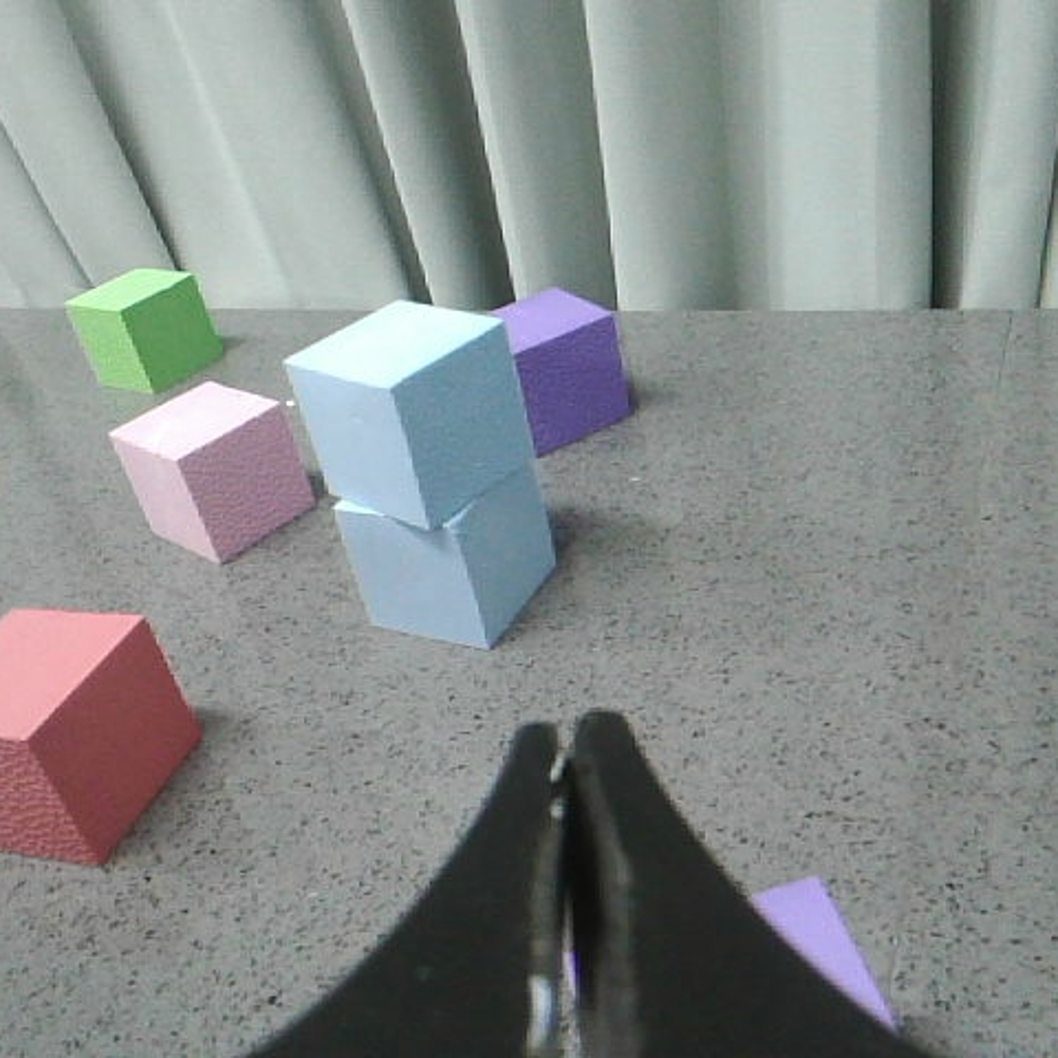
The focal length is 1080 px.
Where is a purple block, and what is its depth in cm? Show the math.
Pixel: (825, 940)
Endpoints: (781, 885), (896, 1016)
Size in the image = sqrt((896 - 781)^2 + (1016 - 885)^2) = 174 px
Real size: about 3.6 cm
Depth = focal length * real size / size in the image = 1080 * 3.6 / 174 = 22.3 cm
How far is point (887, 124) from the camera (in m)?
0.585
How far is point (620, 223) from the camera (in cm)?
68.1
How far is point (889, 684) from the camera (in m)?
0.380
